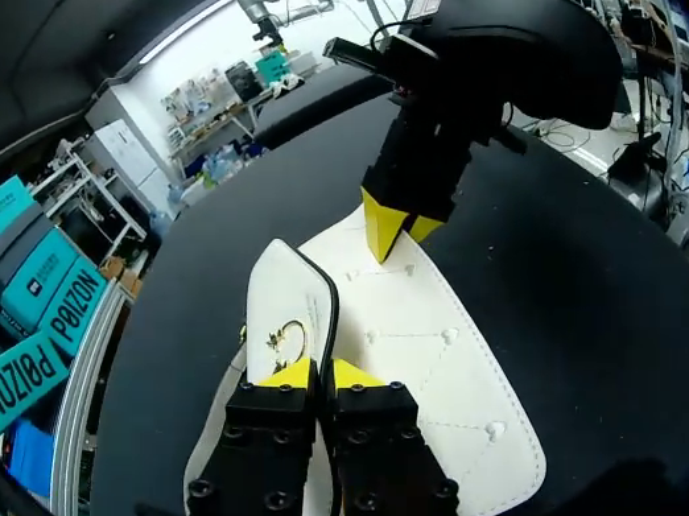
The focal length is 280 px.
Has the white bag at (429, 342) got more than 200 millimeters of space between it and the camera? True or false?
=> False.
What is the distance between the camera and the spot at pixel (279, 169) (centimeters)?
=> 51.4 centimeters.
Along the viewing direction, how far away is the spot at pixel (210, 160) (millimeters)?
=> 3545 millimeters.
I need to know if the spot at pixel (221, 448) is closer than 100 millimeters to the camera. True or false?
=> True.
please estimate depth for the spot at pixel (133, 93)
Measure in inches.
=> 137.2 inches.
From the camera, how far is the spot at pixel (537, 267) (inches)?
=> 6.4 inches.
